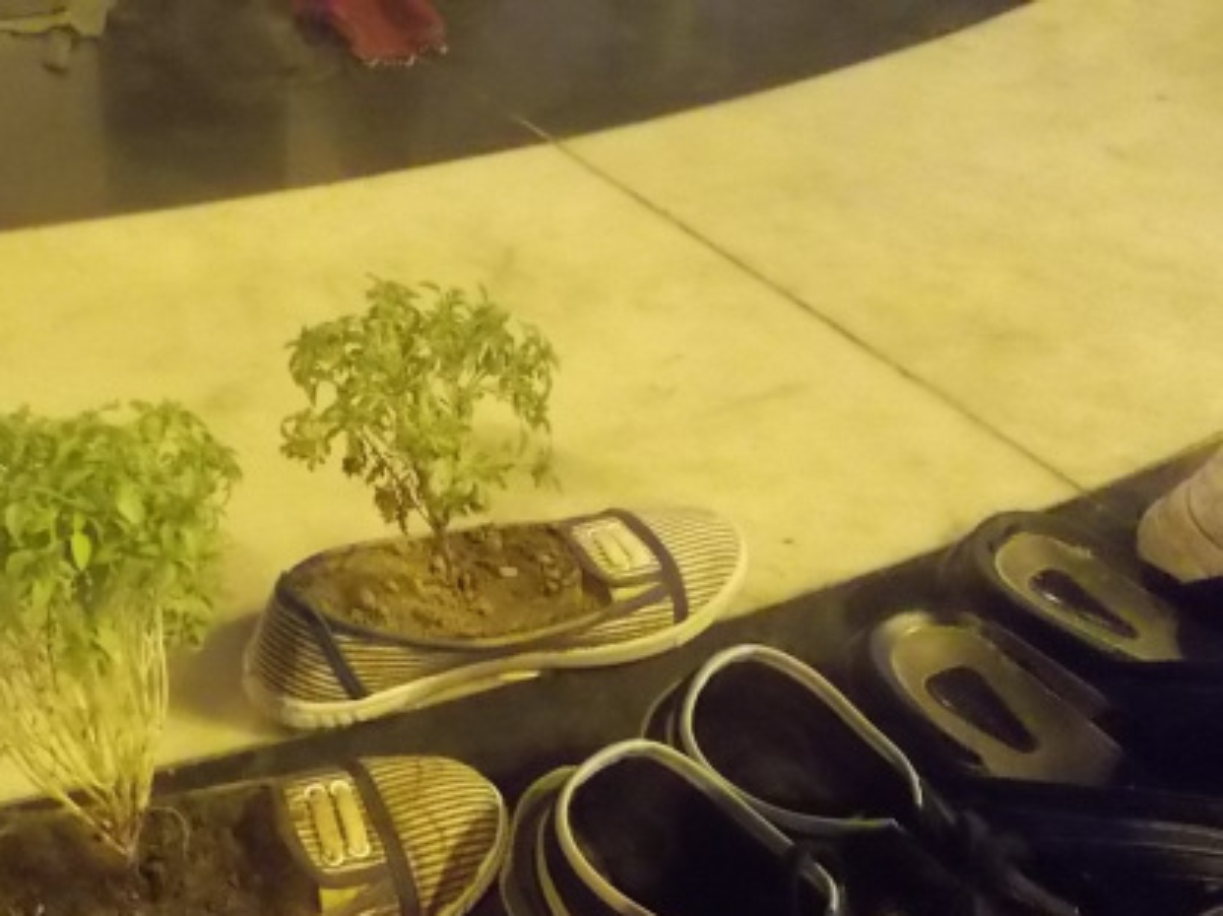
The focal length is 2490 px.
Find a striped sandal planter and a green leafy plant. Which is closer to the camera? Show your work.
Striped sandal planter: at (335, 846), depth ≈ 97.0 cm
Green leafy plant: at (54, 589), depth ≈ 84.4 cm
Compare the depths: 84.4 < 97.0
Closer: green leafy plant
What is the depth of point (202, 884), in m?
0.969
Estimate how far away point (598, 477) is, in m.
1.241
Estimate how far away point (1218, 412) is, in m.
1.320
